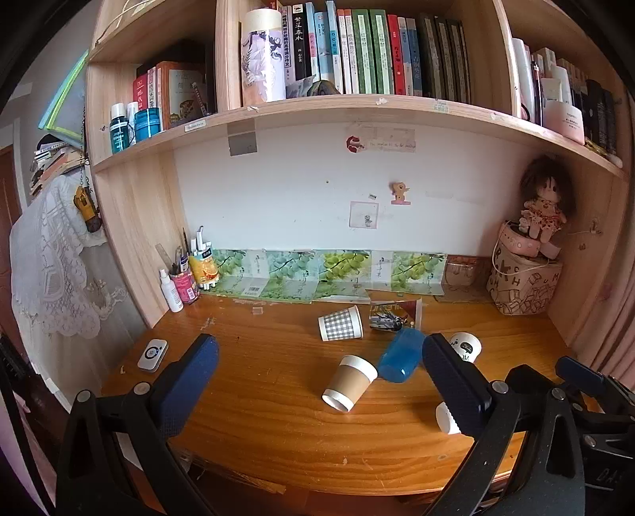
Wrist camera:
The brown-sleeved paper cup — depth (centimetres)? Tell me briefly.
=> Depth: 35.5 cm.
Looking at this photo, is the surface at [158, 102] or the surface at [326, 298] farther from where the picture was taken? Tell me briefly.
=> Probably the surface at [326, 298].
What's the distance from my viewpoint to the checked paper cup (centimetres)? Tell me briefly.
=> About 48.2 cm from the camera.
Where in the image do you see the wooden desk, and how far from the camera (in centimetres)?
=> [258, 429], 33.4 cm
